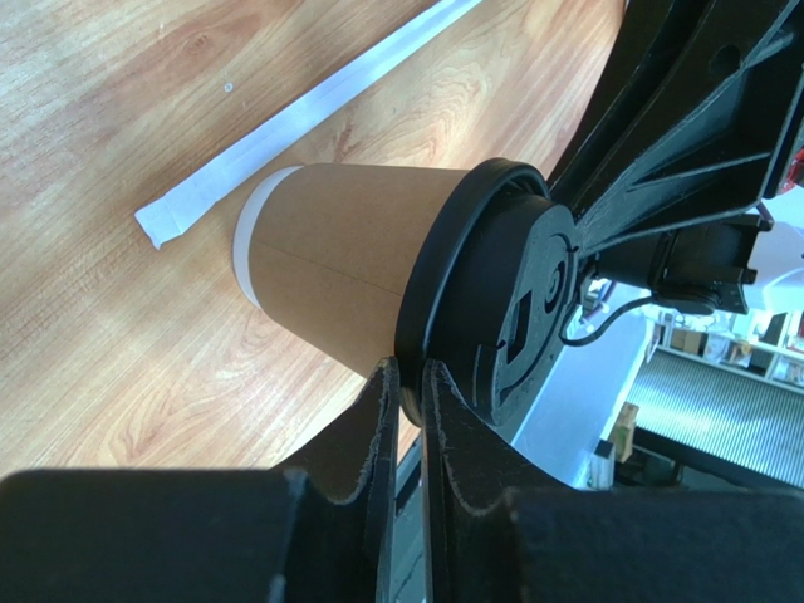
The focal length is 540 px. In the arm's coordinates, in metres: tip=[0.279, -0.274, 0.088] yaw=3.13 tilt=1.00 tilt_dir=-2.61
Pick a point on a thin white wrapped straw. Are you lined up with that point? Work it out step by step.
Thin white wrapped straw: at (298, 119)
Where the gripper would land if lowered straight down: (339, 344)
Gap right in the picture ~ 0.041 m (as if seen from straight overhead; perspective puts the point's pixel left of the landing spot)
Gap up in the picture ~ 0.057 m
Picture right, in the arm's axes = (cos(yaw), sin(yaw)) = (cos(3.13), sin(3.13)) = (-1.000, 0.012)
Picture up, in the arm's axes = (-sin(yaw), cos(yaw)) = (-0.012, -1.000)
Move = gap right * picture right + gap up * picture up = 0.041 * (-1.000, 0.012) + 0.057 * (-0.012, -1.000) = (-0.042, -0.057) m
Target = tip + move = (0.279, -0.274) + (-0.042, -0.057) = (0.237, -0.331) m
Distance to move = sqrt((-0.042)**2 + (-0.057)**2) = 0.071 m
Lined up (within 0.02 m)? 0.071 >= 0.02, so no
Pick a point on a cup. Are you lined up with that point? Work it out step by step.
Cup: at (343, 264)
Where the gripper would land if lowered straight down: (339, 344)
Gap right in the picture ~ 0.006 m
Gap up in the picture ~ 0.023 m
Picture right, in the arm's axes = (cos(yaw), sin(yaw)) = (cos(3.13), sin(3.13)) = (-1.000, 0.012)
Picture up, in the arm's axes = (-sin(yaw), cos(yaw)) = (-0.012, -1.000)
Move = gap right * picture right + gap up * picture up = 0.006 * (-1.000, 0.012) + 0.023 * (-0.012, -1.000) = (-0.006, -0.023) m
Target = tip + move = (0.279, -0.274) + (-0.006, -0.023) = (0.273, -0.297) m
Distance to move = sqrt((-0.006)**2 + (-0.023)**2) = 0.024 m
Lined up (within 0.02 m)? 0.024 >= 0.02, so no
